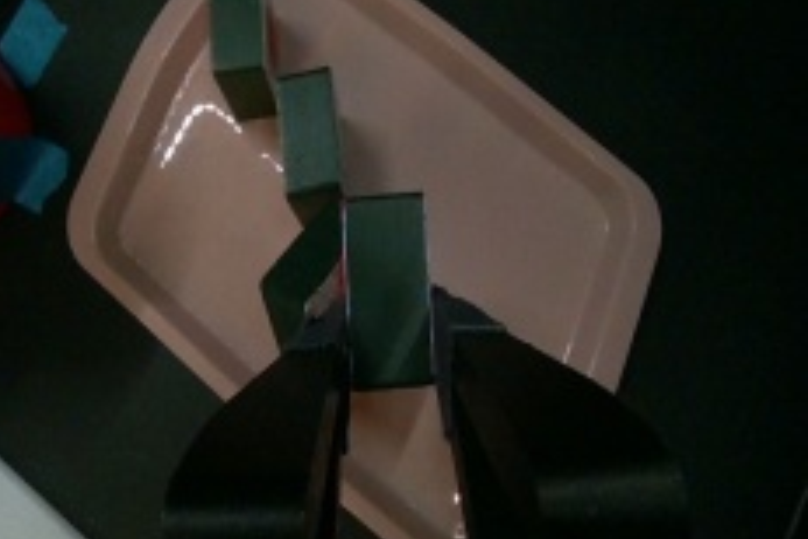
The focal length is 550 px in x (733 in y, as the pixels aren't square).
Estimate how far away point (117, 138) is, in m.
0.234
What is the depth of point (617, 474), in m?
0.072
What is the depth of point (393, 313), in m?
0.127
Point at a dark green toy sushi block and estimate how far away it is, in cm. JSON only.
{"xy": [239, 22], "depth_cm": 21.1}
